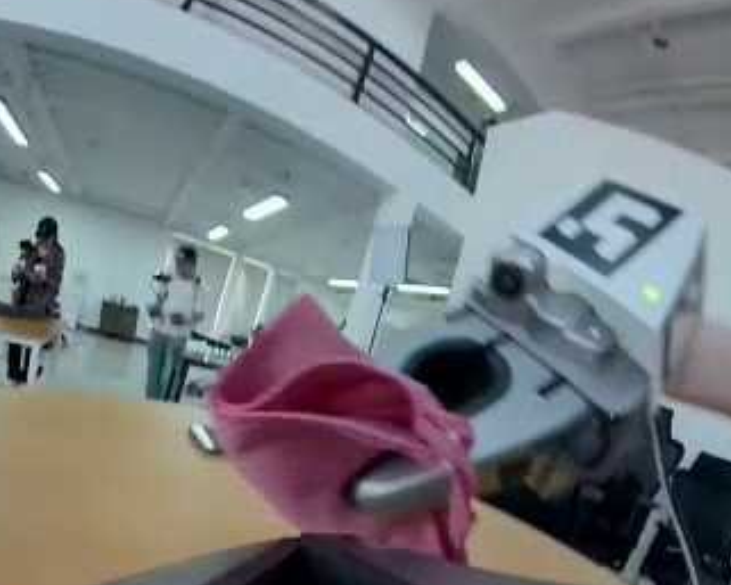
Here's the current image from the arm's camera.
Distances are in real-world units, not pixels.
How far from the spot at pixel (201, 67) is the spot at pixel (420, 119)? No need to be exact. 2.2 m
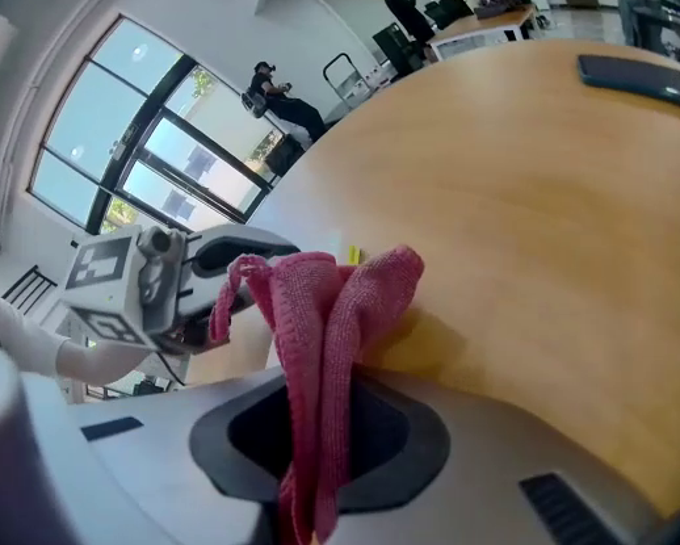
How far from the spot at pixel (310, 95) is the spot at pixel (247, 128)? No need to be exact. 1.2 m
